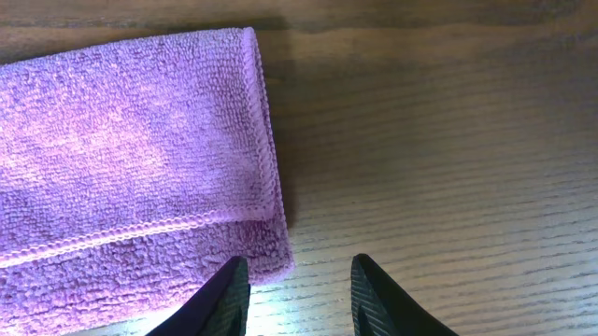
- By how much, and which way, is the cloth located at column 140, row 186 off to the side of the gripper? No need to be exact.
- left by 6cm
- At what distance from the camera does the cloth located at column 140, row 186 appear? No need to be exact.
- about 11cm
